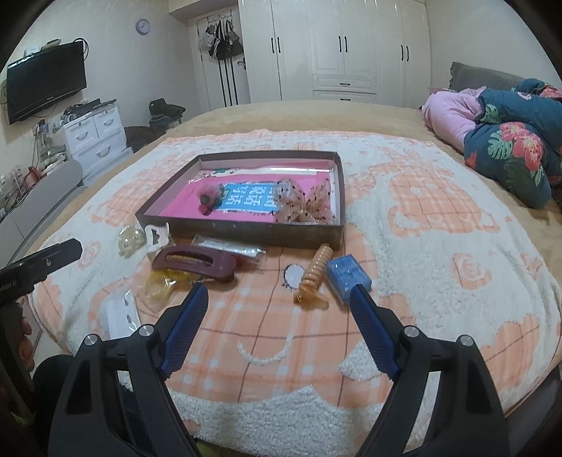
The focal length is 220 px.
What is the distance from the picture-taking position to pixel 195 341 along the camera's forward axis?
16.4cm

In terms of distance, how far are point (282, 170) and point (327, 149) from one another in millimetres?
150

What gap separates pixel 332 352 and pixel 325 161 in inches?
13.66

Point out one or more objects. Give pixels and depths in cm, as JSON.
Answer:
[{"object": "maroon hair clip", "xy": [194, 262], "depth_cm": 21.9}, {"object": "tray", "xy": [242, 231], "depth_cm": 25.2}]

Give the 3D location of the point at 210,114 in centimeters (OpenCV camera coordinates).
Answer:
(-48.3, -82.4, 130.3)

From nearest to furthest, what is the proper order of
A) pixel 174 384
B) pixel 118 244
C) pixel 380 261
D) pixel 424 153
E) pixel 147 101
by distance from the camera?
pixel 174 384
pixel 380 261
pixel 118 244
pixel 424 153
pixel 147 101

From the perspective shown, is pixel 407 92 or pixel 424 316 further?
pixel 407 92

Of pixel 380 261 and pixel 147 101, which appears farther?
pixel 147 101

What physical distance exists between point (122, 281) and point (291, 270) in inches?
8.63

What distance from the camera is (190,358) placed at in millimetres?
152

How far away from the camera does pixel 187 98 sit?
8.325ft

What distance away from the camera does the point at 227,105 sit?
292.2 centimetres

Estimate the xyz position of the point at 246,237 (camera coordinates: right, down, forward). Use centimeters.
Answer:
(-3.9, 0.8, 25.8)

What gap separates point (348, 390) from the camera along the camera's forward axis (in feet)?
0.41

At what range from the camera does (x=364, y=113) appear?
972mm

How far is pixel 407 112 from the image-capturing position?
1.17 m

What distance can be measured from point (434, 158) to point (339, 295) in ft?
1.75

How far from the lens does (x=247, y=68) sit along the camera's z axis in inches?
82.48
